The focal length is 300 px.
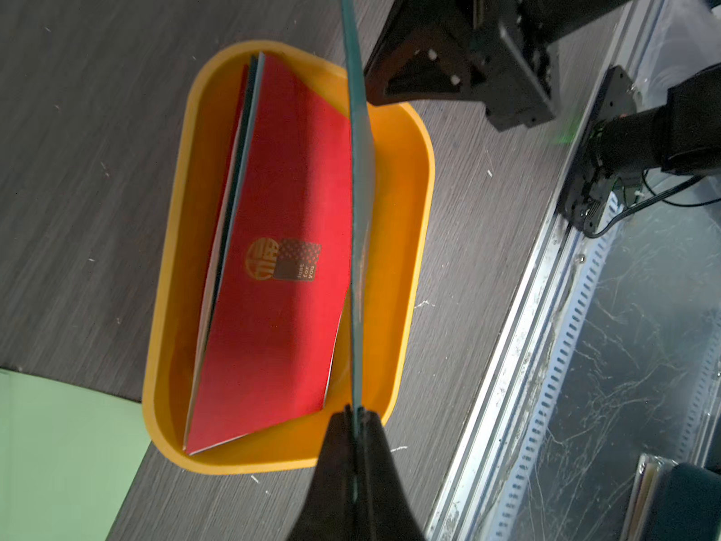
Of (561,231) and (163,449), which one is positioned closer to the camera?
(163,449)

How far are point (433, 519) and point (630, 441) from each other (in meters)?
0.35

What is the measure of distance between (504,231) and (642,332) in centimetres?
30.7

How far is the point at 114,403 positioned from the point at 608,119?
0.57 m

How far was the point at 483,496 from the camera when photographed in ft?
1.19

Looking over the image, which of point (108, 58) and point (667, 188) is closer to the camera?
point (108, 58)

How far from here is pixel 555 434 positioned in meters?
0.41

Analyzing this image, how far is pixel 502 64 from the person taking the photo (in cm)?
11.3

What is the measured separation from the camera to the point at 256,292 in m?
0.18

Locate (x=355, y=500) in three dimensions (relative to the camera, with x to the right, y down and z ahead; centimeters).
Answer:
(-0.1, 4.8, 6.9)

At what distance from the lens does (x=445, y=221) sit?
1.031ft

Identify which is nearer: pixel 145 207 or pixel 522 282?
pixel 145 207

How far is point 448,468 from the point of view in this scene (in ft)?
1.13

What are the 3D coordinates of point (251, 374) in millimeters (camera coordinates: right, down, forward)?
(-67, 60, 185)

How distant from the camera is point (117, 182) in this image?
19.8cm

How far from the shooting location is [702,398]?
0.56 metres

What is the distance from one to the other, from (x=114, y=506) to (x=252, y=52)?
30.2cm

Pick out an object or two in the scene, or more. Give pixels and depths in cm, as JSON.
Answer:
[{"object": "storage box", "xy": [171, 304], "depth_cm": 16.0}, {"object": "red envelope", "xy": [282, 304], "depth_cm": 19.3}]
